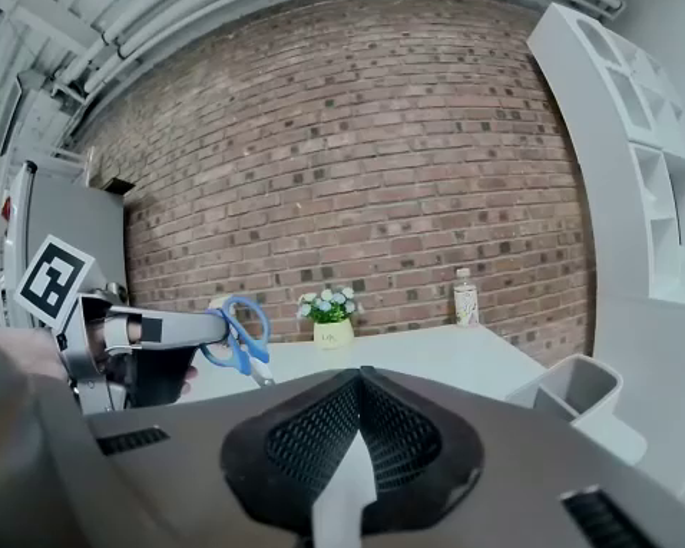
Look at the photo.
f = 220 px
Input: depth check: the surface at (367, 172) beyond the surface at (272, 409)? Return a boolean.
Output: true
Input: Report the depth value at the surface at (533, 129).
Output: 0.559 m
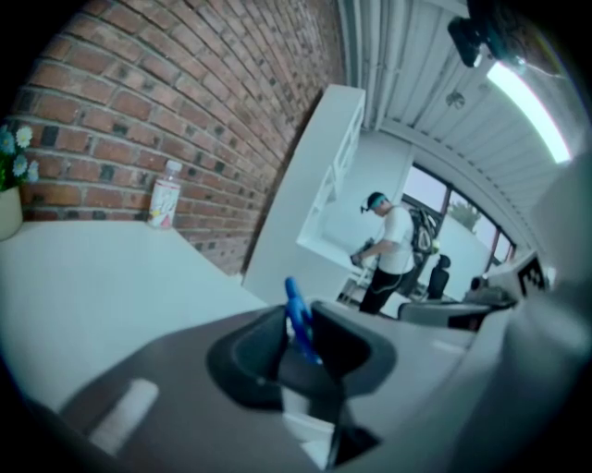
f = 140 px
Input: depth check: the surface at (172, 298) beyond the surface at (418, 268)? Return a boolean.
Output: false
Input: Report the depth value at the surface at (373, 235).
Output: 1.778 m
